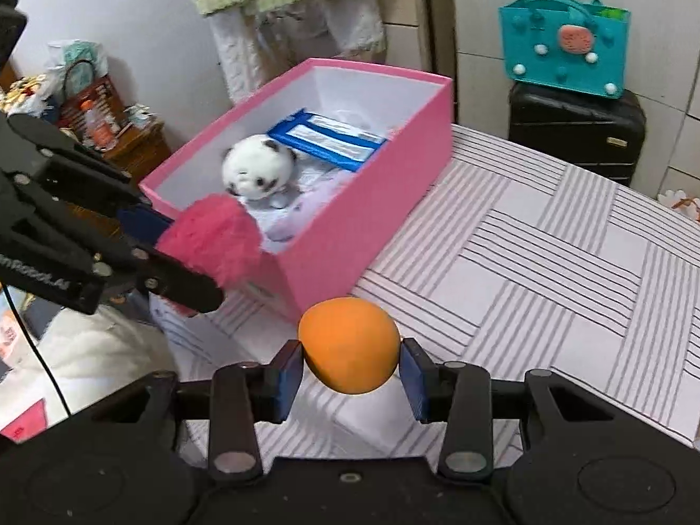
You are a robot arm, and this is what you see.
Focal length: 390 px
- I need the width of the ball at (350, 340).
Options: 35 mm | 18 mm | 9 mm
- 35 mm
- What distance separates the ball at (350, 340) from the box at (332, 247)?
Options: 181 mm | 65 mm | 108 mm | 302 mm
- 181 mm
- In this picture, how far from the camera is the ball at (350, 340)?
Options: 137 mm | 207 mm
- 137 mm
